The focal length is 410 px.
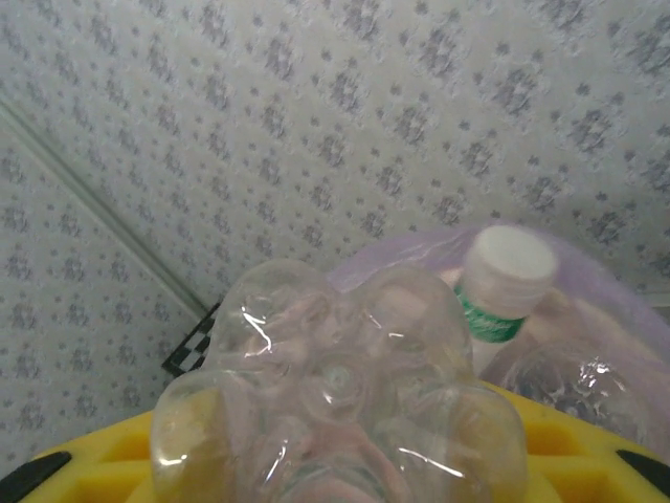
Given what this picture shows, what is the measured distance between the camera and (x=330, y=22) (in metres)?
0.431

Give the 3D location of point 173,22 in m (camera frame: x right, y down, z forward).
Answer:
(-0.200, -0.282, 0.497)

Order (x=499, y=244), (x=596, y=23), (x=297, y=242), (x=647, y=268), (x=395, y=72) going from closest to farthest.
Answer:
(x=499, y=244), (x=596, y=23), (x=395, y=72), (x=647, y=268), (x=297, y=242)

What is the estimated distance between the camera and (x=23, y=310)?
71.1 centimetres

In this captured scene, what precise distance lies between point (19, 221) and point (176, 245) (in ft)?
0.881

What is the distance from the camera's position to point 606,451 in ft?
0.202

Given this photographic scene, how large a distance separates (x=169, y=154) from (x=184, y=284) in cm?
37.8

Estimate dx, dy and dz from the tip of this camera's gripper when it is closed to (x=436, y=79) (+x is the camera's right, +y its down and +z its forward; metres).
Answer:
(0.105, -0.219, 0.338)

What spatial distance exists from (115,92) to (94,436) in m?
0.675

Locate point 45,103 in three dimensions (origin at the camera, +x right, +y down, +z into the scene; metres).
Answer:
(-0.495, -0.253, 0.689)

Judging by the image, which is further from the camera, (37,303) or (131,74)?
(37,303)

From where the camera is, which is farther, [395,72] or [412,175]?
[412,175]

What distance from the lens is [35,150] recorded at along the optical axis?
2.459 ft

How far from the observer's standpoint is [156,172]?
2.335 ft

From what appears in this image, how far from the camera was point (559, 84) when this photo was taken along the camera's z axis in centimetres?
39.2

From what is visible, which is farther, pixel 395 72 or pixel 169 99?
pixel 169 99

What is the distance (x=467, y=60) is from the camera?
0.408 metres

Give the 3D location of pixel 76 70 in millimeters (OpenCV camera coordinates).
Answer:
(-391, -273, 610)

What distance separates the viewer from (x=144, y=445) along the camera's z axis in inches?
2.75

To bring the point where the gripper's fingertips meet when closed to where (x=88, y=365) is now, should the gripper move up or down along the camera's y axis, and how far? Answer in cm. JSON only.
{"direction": "down", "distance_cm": 18.3}

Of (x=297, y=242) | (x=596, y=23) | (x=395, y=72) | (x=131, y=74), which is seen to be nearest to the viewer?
(x=596, y=23)

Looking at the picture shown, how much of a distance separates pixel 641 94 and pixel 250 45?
1.348ft

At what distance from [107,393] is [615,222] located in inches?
35.60

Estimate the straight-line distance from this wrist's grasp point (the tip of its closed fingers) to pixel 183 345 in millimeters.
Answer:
854

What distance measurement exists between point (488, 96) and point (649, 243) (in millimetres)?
259

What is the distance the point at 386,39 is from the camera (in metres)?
0.422

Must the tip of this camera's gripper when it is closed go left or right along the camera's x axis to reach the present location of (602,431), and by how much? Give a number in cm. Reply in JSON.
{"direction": "right", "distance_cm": 4.4}
